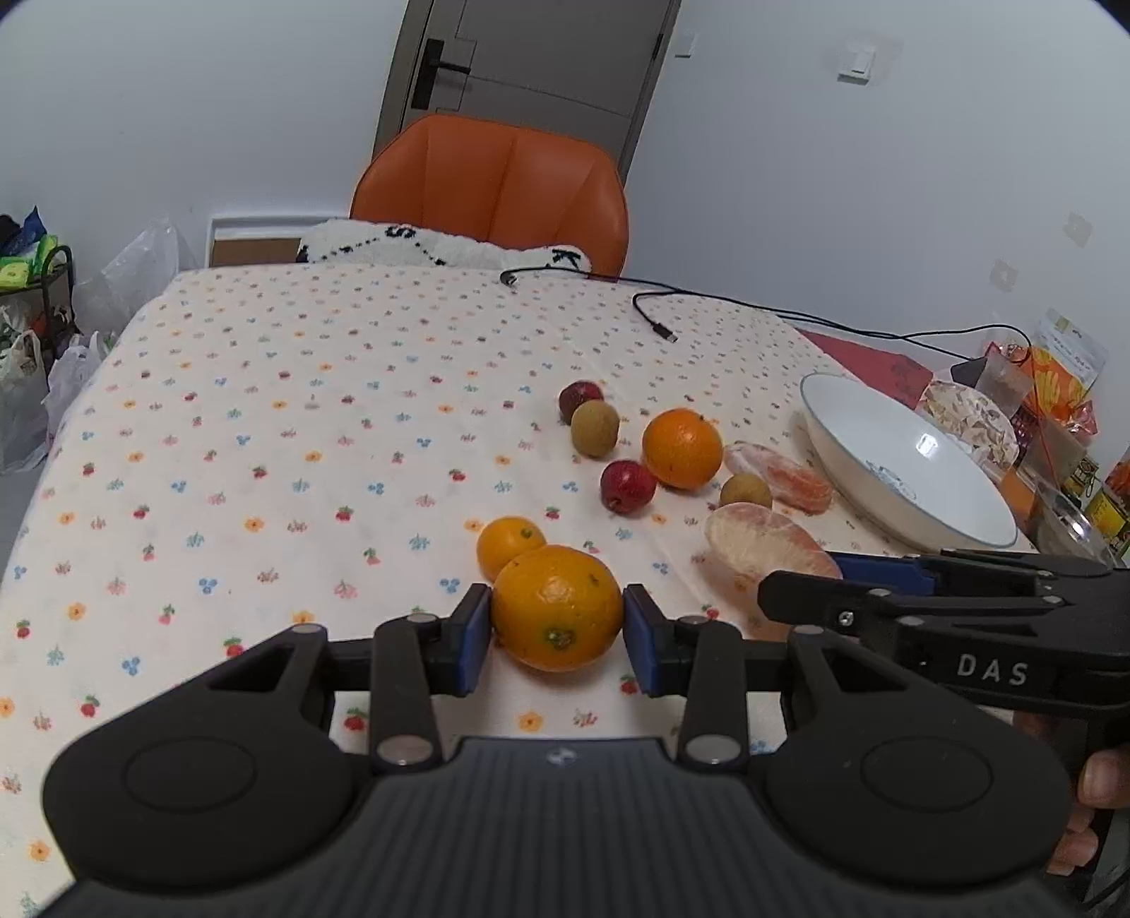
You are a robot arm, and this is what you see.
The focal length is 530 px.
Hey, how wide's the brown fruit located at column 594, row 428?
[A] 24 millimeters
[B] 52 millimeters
[A]
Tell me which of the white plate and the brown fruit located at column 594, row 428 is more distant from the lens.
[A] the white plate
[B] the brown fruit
[A]
